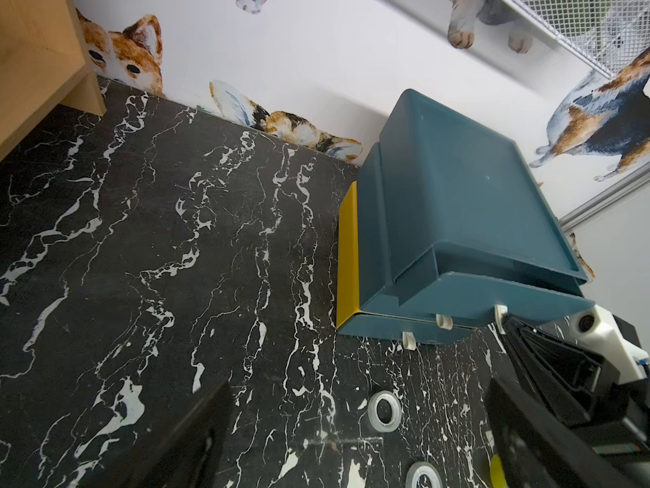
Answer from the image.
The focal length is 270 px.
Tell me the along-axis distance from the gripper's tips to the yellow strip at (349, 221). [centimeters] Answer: It's 30.7 centimeters.
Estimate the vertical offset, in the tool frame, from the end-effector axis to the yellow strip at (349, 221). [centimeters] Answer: You'd move 7.2 centimeters down.
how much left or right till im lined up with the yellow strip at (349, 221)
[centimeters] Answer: I'd say 1.7 centimeters left.
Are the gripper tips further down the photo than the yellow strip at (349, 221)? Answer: Yes.
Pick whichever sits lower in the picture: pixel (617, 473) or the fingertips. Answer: Pixel (617, 473) is lower in the picture.
